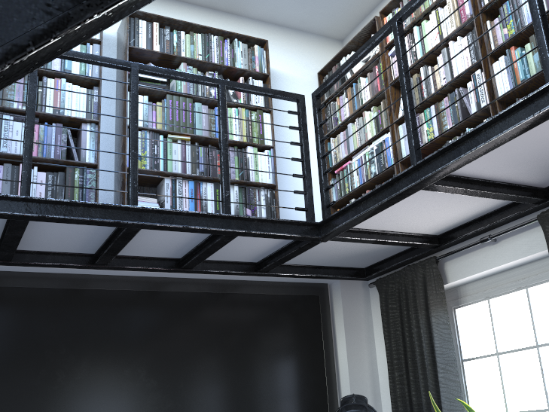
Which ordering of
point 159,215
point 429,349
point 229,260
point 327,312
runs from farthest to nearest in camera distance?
point 327,312
point 229,260
point 429,349
point 159,215

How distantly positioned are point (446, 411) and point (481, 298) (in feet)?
2.35

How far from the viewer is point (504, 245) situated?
3782mm

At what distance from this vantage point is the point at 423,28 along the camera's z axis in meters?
4.23

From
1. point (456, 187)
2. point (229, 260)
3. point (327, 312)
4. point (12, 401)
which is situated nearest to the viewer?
point (456, 187)

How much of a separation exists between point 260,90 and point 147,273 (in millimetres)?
1371

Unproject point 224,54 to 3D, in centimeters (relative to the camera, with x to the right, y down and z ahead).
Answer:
(-36, -107, 476)

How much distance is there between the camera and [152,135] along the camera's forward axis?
14.1 feet

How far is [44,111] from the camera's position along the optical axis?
4.05 m

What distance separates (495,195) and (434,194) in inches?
12.2

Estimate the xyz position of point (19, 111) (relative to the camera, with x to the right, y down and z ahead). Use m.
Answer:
(-1.48, -0.55, 3.98)

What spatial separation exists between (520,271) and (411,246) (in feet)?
2.24

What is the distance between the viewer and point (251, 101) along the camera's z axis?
474 cm

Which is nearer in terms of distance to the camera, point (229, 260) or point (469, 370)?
point (469, 370)

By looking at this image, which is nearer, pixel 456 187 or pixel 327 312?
pixel 456 187

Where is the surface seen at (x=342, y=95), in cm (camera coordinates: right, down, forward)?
(53, -87, 520)

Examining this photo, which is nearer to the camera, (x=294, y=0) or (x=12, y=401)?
(x=12, y=401)

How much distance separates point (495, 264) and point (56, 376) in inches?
104

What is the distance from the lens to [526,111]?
250 cm

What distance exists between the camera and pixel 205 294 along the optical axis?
454 centimetres

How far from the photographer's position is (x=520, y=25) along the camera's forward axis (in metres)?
3.46

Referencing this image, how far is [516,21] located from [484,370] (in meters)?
2.07

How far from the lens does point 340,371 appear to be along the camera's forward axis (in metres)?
4.78
